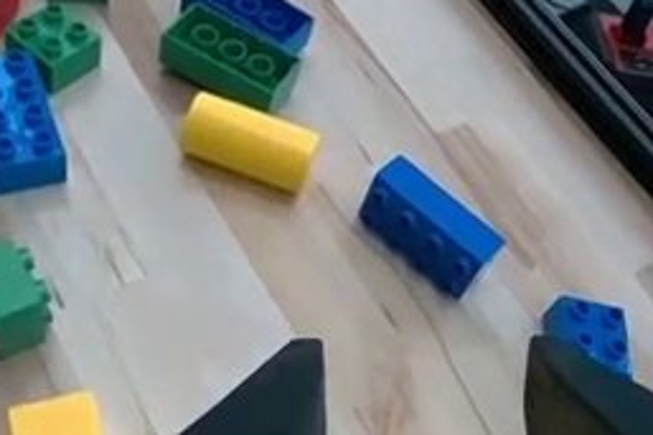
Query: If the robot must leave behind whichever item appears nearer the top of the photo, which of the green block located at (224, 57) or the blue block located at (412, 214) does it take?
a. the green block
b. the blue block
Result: b
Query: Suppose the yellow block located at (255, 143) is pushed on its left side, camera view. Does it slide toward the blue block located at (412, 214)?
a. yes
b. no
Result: a
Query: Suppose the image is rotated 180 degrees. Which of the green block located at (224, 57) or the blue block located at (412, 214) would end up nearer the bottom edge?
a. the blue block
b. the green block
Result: b
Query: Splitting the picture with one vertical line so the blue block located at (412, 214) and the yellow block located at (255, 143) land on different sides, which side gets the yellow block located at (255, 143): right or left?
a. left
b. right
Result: a
